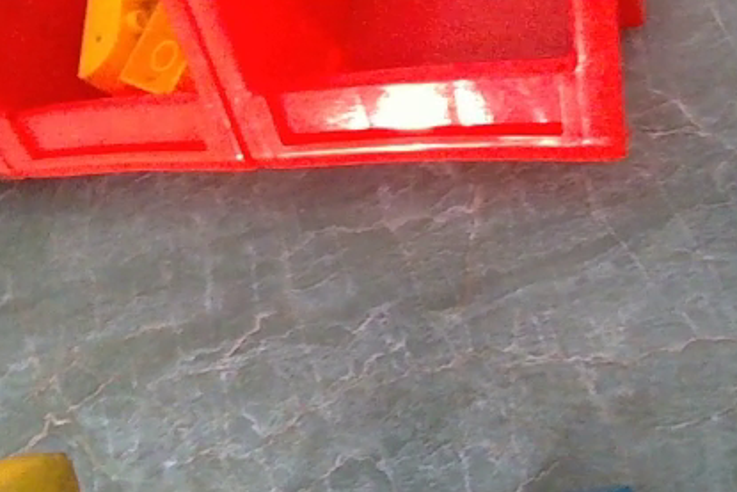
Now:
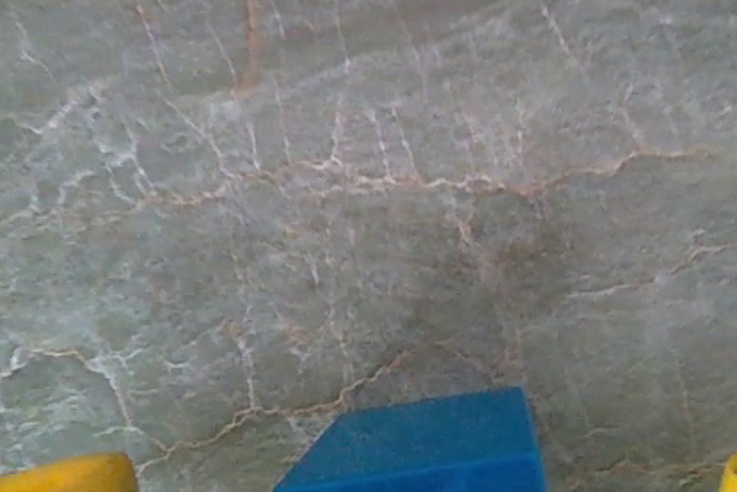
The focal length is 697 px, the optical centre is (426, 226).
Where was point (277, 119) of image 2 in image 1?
[482, 323]
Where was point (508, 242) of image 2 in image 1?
[617, 394]
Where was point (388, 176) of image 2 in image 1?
[544, 355]
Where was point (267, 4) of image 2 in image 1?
[475, 259]
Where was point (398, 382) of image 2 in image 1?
[553, 481]
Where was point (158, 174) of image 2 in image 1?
[417, 355]
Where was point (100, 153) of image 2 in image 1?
[386, 343]
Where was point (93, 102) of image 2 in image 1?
[383, 315]
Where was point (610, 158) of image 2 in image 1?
[677, 342]
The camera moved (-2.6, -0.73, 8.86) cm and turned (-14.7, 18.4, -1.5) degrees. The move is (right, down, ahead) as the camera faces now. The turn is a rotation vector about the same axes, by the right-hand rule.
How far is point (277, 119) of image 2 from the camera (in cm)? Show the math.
Same point in image 1: (482, 323)
Lens distortion: small
Without the rotation = (482, 323) rotated by (14.7, -18.4, 1.5) degrees = (253, 140)
Parallax in x = 253 − 277 = -24 px
Pixels from centre = 253 − 426 = -173 px
Depth = (focal length × move right − pixels from centre × move ahead) ÷ parallax = (697 × (-2.6) − (-173) × 8.86) ÷ (-24) = (-1812.2 − (-1532.78)) ÷ (-24) = -279.42 ÷ (-24) = 11.6 cm
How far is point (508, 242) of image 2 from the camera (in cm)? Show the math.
Same point in image 1: (617, 394)
Lens distortion: small
Without the rotation = (617, 394) rotated by (14.7, -18.4, 1.5) degrees = (384, 210)
Parallax in x = 384 − 508 = -124 px
Pixels from centre = 384 − 426 = -42 px
Depth = (focal length × move right − pixels from centre × move ahead) ÷ parallax = (697 × (-2.6) − (-42) × 8.86) ÷ (-124) = (-1812.2 − (-372.12)) ÷ (-124) = -1440.08 ÷ (-124) = 11.6 cm
